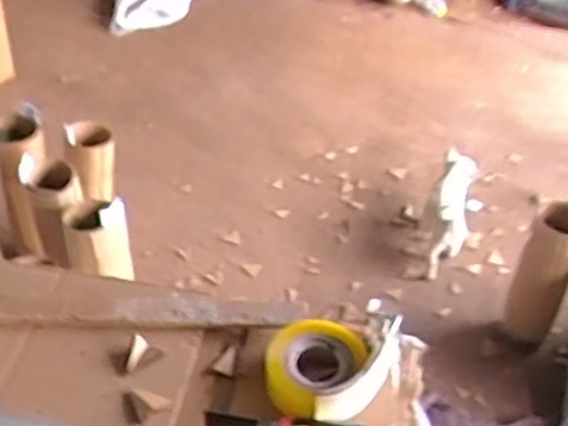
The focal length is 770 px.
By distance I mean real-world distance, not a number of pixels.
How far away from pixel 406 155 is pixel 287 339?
1.673 m

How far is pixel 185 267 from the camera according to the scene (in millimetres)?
2192

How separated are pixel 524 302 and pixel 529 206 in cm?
67.2

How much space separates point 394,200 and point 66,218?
1.066m

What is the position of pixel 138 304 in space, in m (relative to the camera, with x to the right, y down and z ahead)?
(-0.189, 0.118, 1.000)

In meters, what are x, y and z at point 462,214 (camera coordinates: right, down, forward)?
(0.512, 0.005, 2.223)

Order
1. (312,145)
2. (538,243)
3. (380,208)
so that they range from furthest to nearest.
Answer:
(312,145) > (380,208) > (538,243)

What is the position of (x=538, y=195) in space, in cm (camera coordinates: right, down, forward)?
(82.8, -5.6, 252.4)

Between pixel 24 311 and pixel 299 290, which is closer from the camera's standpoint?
pixel 24 311

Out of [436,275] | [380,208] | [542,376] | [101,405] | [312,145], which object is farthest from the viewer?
[312,145]

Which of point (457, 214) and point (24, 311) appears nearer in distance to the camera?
point (24, 311)

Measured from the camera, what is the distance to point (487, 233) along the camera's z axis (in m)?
2.242

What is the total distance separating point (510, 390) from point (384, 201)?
2.368ft

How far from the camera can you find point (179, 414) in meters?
0.895

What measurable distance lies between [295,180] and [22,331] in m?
1.546

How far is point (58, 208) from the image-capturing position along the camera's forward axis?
1729mm

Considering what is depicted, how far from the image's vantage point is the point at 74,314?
3.255ft

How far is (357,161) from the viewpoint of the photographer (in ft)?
8.193

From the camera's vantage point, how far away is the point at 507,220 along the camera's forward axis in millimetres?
2321

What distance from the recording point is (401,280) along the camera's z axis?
7.074 ft

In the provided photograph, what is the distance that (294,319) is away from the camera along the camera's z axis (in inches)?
39.04

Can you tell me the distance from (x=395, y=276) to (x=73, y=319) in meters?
1.340

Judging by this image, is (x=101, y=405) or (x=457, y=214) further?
(x=457, y=214)
